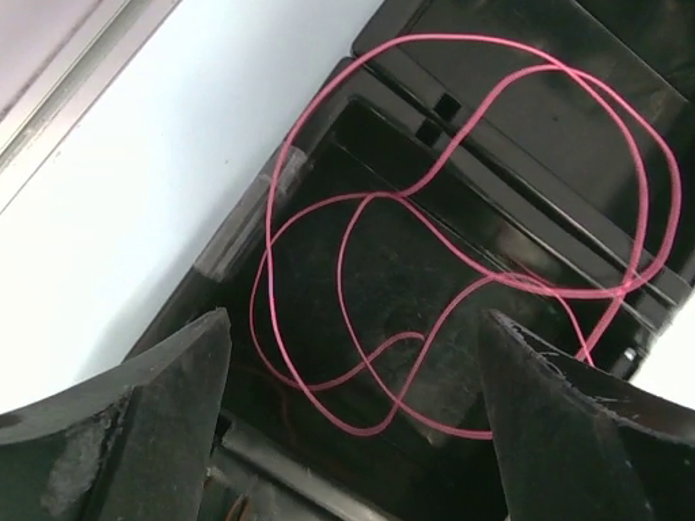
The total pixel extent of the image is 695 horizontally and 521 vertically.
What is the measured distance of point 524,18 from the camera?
247mm

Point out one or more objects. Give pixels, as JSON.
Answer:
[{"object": "thin red cable", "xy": [462, 174]}]

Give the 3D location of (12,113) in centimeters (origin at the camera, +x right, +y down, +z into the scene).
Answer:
(-15.7, -6.9, 25.0)

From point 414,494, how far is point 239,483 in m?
0.090

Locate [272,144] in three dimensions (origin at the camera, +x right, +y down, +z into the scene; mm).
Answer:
(-34, -52, 238)

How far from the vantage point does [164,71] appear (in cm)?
23.5

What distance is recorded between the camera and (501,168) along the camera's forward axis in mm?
172

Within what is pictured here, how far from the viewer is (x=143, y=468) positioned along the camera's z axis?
9.1 centimetres

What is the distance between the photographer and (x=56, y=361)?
0.237 m

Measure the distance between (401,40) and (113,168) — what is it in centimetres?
14.2

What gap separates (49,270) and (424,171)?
0.169 m

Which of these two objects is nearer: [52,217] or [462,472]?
[52,217]

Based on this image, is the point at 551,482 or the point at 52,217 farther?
the point at 52,217

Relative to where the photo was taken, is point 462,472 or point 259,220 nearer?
point 259,220

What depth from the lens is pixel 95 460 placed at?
0.075m

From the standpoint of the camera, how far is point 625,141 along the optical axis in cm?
25.6

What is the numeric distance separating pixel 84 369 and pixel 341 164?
0.483 ft

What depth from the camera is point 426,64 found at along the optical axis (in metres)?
0.246
